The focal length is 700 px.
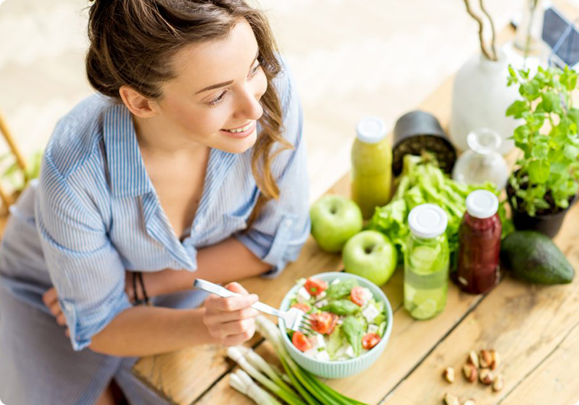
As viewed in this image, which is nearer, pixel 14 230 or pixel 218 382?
pixel 218 382

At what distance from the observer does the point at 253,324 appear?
1420mm

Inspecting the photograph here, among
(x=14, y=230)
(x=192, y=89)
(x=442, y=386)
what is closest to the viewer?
(x=192, y=89)

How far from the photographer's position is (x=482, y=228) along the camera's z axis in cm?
142

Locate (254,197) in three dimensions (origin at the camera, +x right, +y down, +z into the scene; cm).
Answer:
(-8, -1, 163)

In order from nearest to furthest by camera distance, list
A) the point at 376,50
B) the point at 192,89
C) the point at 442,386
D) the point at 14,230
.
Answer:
1. the point at 192,89
2. the point at 442,386
3. the point at 14,230
4. the point at 376,50

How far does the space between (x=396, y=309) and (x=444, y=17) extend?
2.24 m

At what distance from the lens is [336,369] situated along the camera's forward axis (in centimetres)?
140

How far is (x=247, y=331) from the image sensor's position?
1403 mm

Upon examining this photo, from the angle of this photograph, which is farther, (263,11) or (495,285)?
(495,285)

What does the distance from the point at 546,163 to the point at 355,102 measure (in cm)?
179

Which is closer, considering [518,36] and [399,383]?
[399,383]

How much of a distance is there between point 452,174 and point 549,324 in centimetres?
44

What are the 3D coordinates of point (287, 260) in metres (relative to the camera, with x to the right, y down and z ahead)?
(-0.01, 0.14, 1.69)

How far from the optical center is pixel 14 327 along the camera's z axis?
1.82 meters

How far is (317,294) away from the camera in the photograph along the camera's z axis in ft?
4.91

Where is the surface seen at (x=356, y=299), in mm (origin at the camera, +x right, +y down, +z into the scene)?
(139, 201, 1451)

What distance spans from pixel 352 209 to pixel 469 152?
0.31m

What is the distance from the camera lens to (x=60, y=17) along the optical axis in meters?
3.78

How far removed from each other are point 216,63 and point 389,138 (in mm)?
834

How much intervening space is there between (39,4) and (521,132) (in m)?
3.21

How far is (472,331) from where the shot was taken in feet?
4.96

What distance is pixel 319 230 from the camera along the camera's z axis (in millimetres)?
1669
